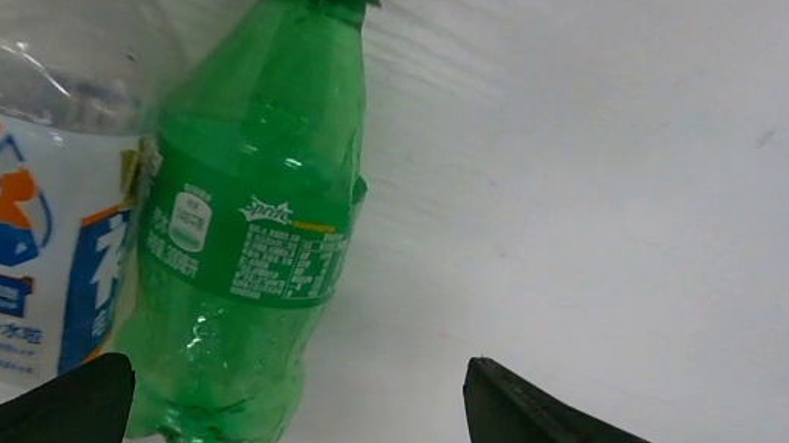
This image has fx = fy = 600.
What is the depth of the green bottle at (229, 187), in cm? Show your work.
Actual size ≈ 5.2 cm
Endpoints: (155, 172), (356, 214)
Size in the image = √((356 − 155)² + (214 − 172)²) = 205 px
Depth = focal length × actual size ÷ size in the image = 600 × 5.2 ÷ 205 = 15.2 cm
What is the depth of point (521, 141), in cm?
20.3
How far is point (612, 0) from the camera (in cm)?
18.5
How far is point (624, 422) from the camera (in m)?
0.266
